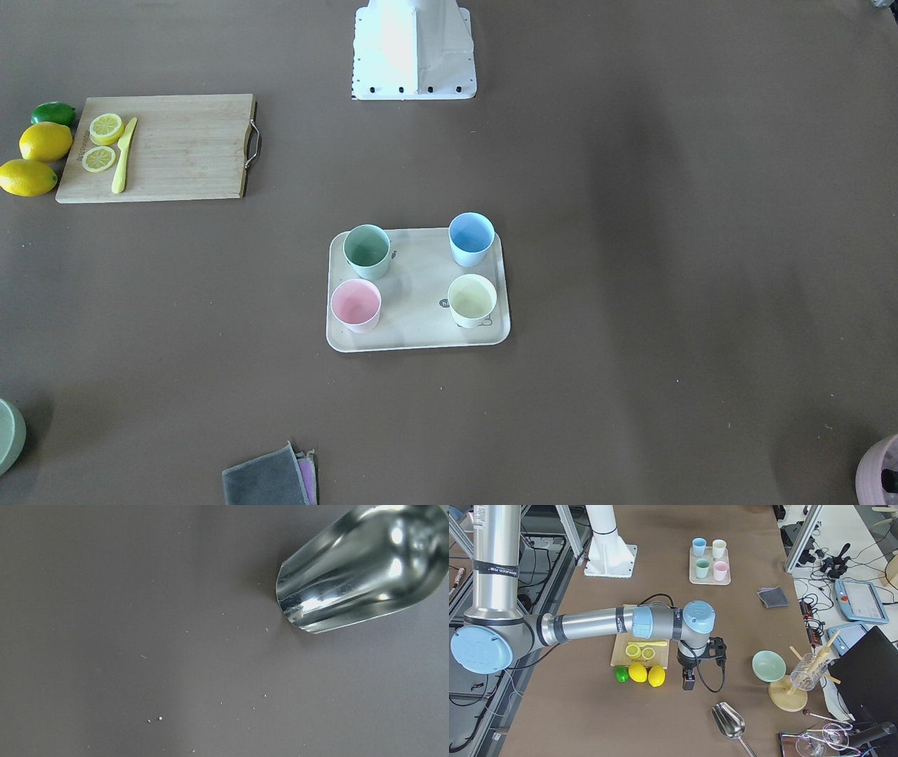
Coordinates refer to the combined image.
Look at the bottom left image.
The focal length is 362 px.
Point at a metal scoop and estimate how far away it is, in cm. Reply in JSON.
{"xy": [366, 560], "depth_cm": 31.1}
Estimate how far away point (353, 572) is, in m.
0.313
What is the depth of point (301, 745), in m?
0.356
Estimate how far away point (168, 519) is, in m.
0.334
